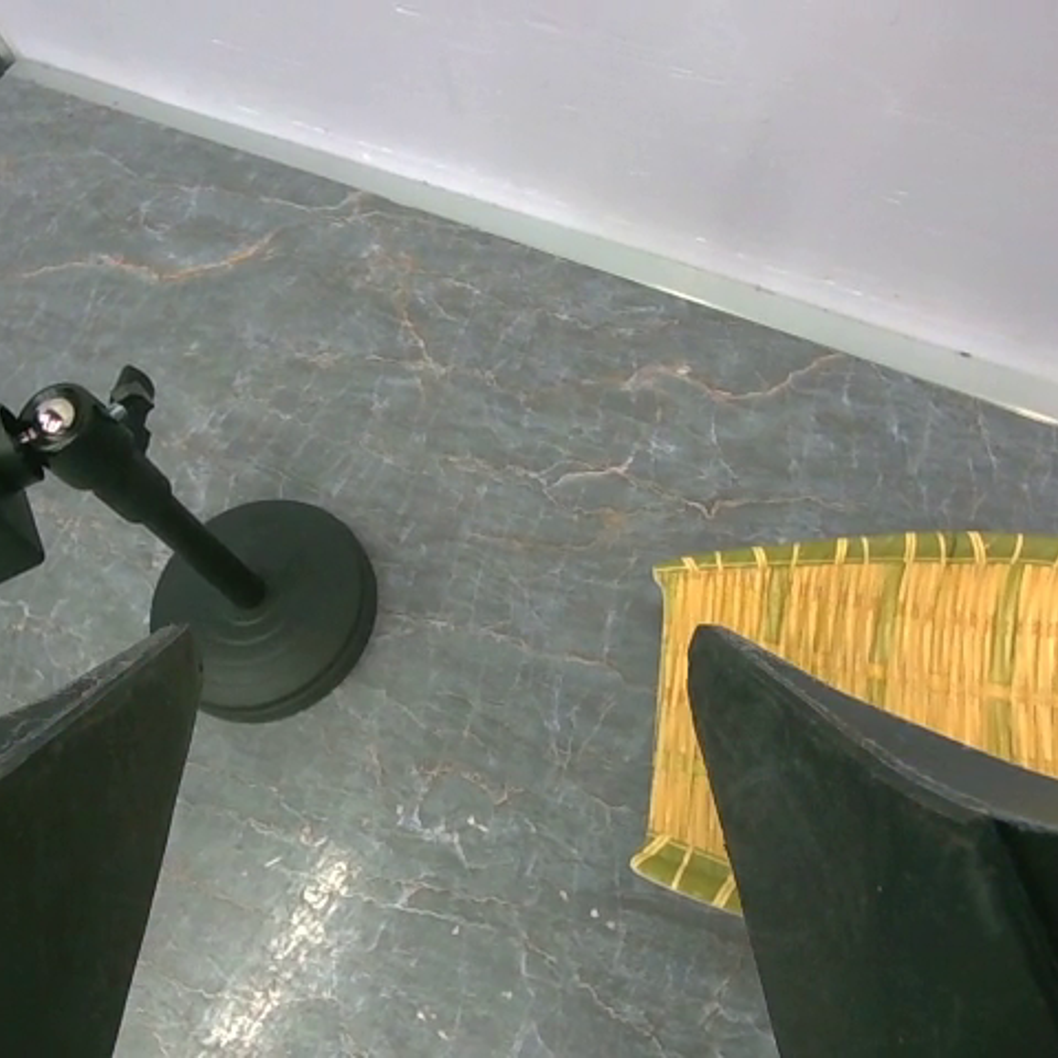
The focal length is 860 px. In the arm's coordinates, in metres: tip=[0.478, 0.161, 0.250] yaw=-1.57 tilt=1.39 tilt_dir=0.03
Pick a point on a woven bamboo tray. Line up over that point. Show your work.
Woven bamboo tray: pixel (1015, 644)
Spot straight below the gripper: (543, 864)
Error right in the picture ≈ 0.192 m
Error up in the picture ≈ 0.071 m
Picture right, in the arm's axes = (cos(yaw), sin(yaw)) = (cos(-1.57), sin(-1.57)) = (0.001, -1.000)
Picture up, in the arm's axes = (-sin(yaw), cos(yaw)) = (1.000, 0.001)
Move = error right × picture right + error up × picture up = 0.192 × (0.001, -1.000) + 0.071 × (1.000, 0.001) = (0.071, -0.192) m
Target = tip + move = (0.478, 0.161) + (0.071, -0.192) = (0.549, -0.031) m
Length of the move = √(0.071² + (-0.192)²) = 0.205 m
Lined up before moving (within 0.02 m)? 0.205 ≥ 0.02, so no
